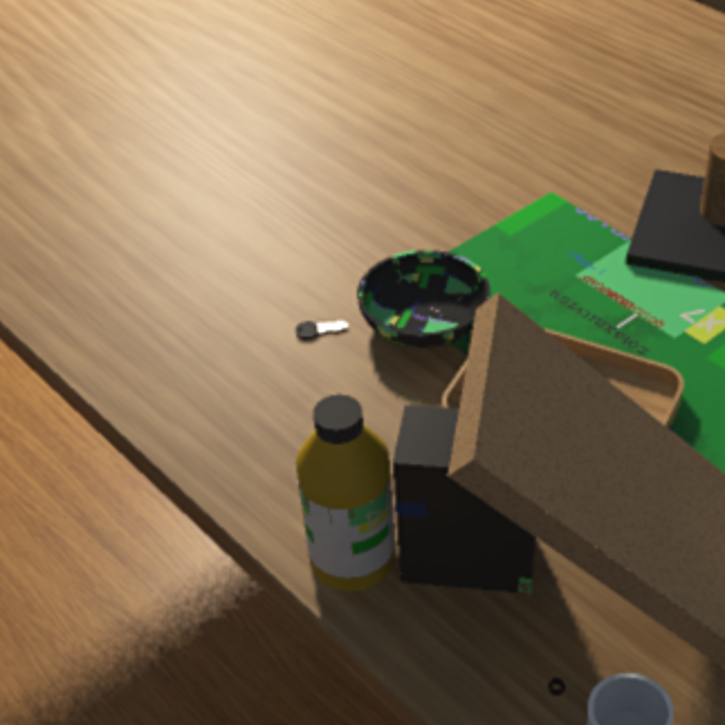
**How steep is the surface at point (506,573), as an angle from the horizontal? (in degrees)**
90

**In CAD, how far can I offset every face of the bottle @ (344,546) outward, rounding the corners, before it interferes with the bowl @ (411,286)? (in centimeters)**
16.6

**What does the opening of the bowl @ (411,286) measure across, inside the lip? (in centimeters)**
10.1

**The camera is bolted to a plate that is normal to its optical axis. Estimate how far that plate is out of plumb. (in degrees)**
43

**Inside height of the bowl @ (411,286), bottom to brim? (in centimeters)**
2.5

